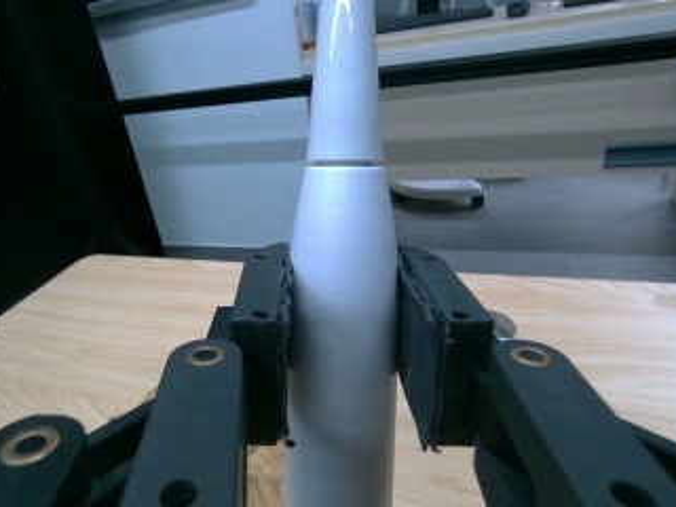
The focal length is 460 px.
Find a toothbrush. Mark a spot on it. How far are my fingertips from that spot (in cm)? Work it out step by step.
Where the fingertips would meet: at (337, 280), depth ≈ 11.2 cm
Toothbrush: at (341, 307), depth ≈ 9.1 cm
Forward = object depth - fingertip depth = 9.1 - 11.2 = -2.1 cm
Right of the fingertips ≈ -0.1 cm
Down from the fingertips ≈ 0.4 cm
Distance = √(forward² + right² + down²) = √((-2.1)² + (-0.1)² + 0.4²) = 2.1 cm
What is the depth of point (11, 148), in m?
1.39
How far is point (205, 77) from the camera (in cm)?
144.7
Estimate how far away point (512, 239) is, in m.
1.55
